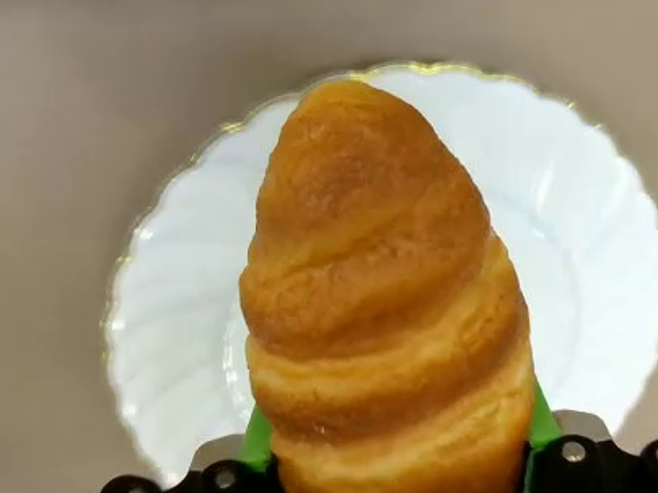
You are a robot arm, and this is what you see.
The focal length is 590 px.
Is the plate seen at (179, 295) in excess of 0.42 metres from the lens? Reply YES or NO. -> NO
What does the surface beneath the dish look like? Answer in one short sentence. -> It is a plain, smooth-looking surface in a greyish-brown colour.
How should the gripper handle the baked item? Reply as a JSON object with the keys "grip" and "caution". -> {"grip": "light, even pressure from both sides", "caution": "squeezing too hard could crush or tear it"}
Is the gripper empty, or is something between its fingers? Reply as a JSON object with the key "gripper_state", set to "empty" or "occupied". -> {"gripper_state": "occupied"}
